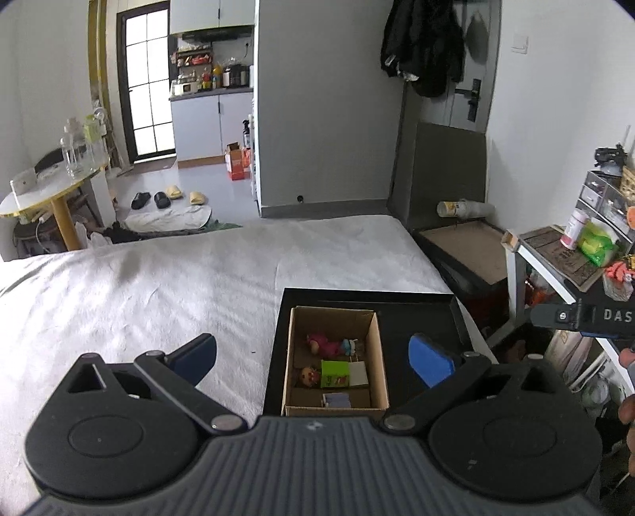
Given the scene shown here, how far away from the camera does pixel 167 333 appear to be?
1.789 ft

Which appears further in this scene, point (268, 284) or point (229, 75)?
point (229, 75)

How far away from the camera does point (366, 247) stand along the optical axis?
0.81 metres

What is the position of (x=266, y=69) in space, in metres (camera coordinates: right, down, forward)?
(-0.240, -1.029, 1.283)

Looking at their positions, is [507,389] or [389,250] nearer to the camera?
[507,389]

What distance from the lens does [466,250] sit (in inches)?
33.71

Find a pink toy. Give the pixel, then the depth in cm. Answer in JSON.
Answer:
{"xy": [324, 344], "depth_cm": 49.9}

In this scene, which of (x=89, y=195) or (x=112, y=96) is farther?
(x=112, y=96)

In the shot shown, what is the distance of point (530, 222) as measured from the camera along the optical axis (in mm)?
837

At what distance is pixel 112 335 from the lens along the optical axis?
0.52 meters

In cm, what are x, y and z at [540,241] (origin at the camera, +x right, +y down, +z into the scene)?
(47.3, -4.9, 47.7)

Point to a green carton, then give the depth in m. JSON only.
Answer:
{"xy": [334, 373], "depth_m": 0.441}

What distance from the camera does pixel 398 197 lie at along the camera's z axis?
70.30 inches

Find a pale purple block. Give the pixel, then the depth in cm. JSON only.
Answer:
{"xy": [336, 400], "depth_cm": 40.5}

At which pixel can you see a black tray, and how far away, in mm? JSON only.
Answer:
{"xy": [417, 310], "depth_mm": 614}

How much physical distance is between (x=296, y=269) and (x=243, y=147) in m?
1.84

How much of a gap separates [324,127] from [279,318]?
1.33 meters

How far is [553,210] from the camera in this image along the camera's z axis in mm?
718

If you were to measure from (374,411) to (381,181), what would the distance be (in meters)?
1.72

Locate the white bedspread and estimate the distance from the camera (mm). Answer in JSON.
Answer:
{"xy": [159, 286], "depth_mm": 664}

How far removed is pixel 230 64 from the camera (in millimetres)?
2224

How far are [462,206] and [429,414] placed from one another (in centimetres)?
107.1

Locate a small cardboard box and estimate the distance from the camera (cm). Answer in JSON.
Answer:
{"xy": [377, 349], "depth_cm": 43.8}
